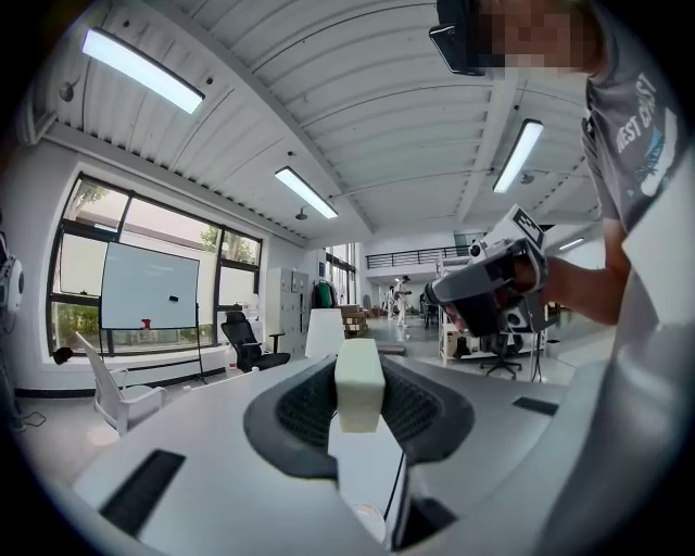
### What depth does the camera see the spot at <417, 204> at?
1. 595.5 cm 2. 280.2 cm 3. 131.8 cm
2.

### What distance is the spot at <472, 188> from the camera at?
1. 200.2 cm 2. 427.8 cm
1.

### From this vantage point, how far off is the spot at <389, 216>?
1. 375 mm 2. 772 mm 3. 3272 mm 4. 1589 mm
3.

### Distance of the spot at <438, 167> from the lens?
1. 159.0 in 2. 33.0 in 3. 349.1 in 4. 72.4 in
4.

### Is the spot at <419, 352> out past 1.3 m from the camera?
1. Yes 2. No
1.

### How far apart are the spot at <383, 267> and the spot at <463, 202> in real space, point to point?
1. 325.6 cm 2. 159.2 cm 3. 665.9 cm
1.

